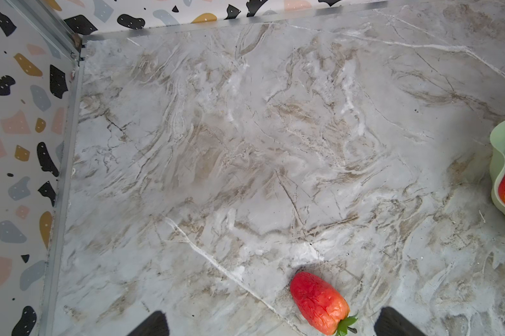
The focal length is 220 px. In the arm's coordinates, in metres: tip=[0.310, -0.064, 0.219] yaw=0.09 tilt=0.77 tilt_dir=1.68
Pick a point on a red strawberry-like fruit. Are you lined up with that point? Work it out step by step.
Red strawberry-like fruit: pixel (321, 304)
Where the gripper would land if it went straight down: (273, 289)
Gap right in the picture: about 0.055 m
Gap up in the picture: about -0.012 m
Picture right, in the arm's axes = (cos(yaw), sin(yaw)) = (cos(0.09), sin(0.09)) = (0.996, 0.090)
Picture up, in the arm's axes = (-sin(yaw), cos(yaw)) = (-0.090, 0.996)
Move = gap right * picture right + gap up * picture up = 0.055 * (0.996, 0.090) + (-0.012) * (-0.090, 0.996) = (0.056, -0.007) m
Goal = tip + move = (0.310, -0.064) + (0.056, -0.007) = (0.366, -0.071) m
Distance to move = sqrt(0.056^2 + (-0.007)^2) = 0.056 m
Lined up (within 0.02 m)? 0.056 >= 0.02, so no
